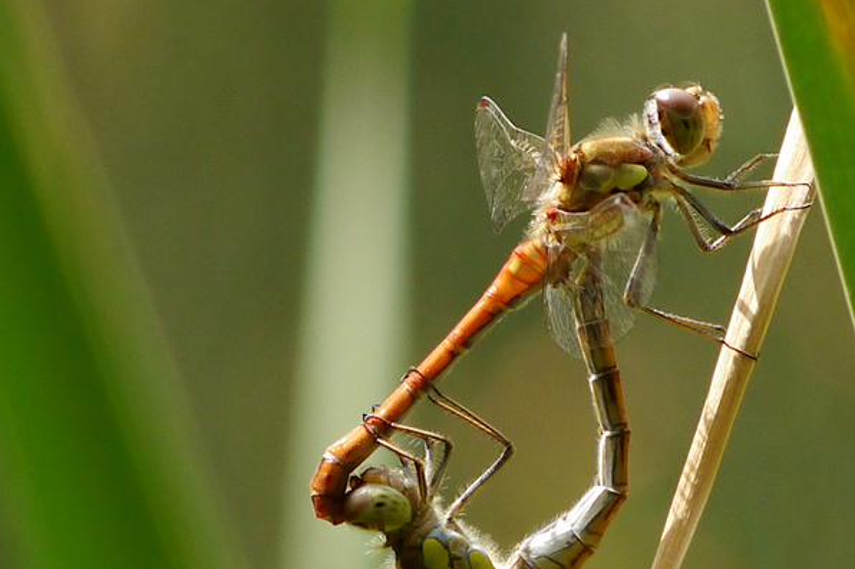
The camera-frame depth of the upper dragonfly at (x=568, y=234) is 0.134 meters.
